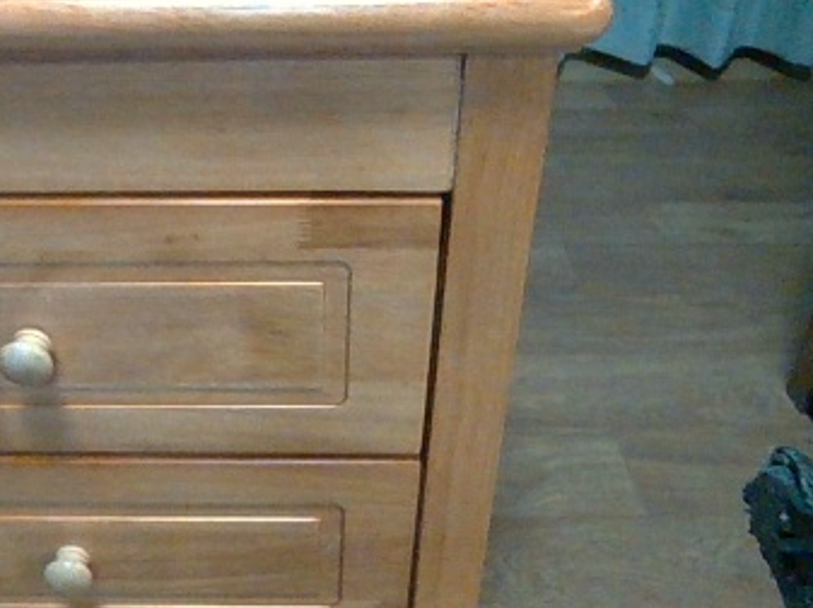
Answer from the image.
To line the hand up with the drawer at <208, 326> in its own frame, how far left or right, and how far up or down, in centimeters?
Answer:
The in-plane displacement from the gripper axis to the drawer at <208, 326> amounts to 4 cm to the left and 18 cm down.
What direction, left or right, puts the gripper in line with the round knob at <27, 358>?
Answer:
Left!
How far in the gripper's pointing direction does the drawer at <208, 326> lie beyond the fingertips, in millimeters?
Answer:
Roughly 289 mm.
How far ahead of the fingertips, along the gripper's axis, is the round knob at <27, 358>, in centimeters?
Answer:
27 cm.
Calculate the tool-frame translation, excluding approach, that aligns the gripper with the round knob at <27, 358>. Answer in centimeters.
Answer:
It's 12 cm to the left and 18 cm down.
